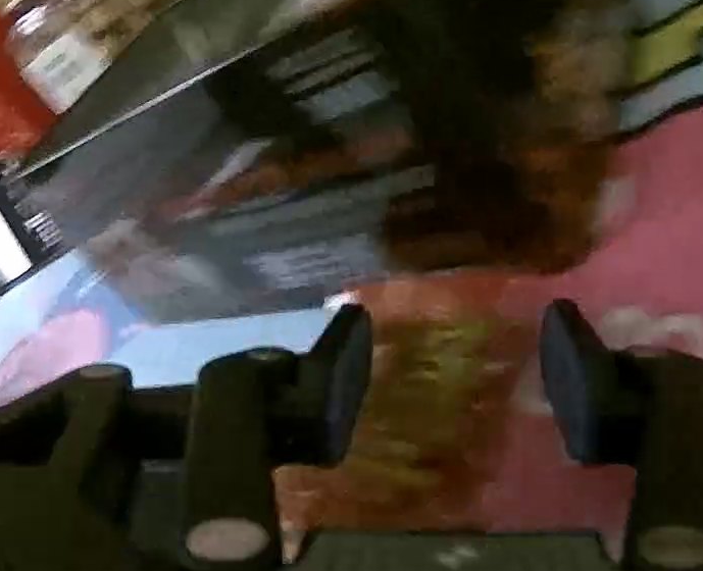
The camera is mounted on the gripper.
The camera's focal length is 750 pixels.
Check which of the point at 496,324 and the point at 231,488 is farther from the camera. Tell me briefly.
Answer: The farther one is the point at 496,324.
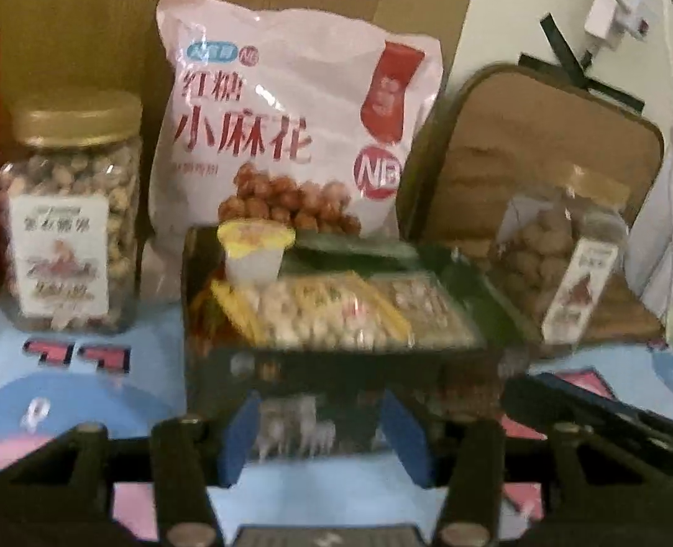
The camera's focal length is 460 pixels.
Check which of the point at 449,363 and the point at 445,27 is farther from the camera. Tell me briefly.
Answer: The farther one is the point at 445,27.
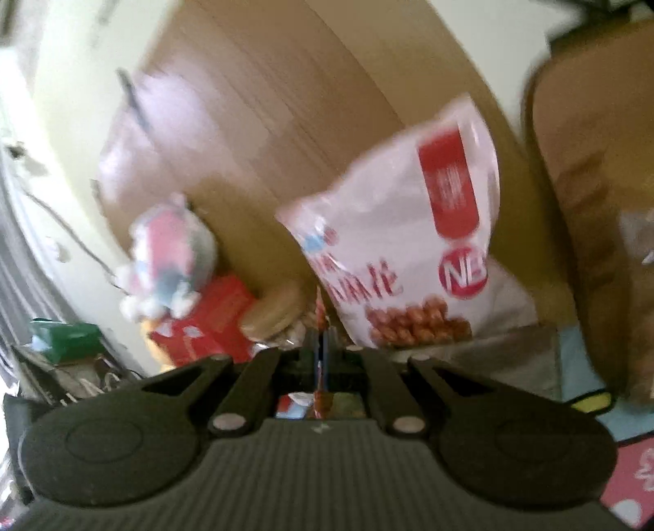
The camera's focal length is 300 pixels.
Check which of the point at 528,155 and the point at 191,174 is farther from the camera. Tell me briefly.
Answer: The farther one is the point at 191,174.
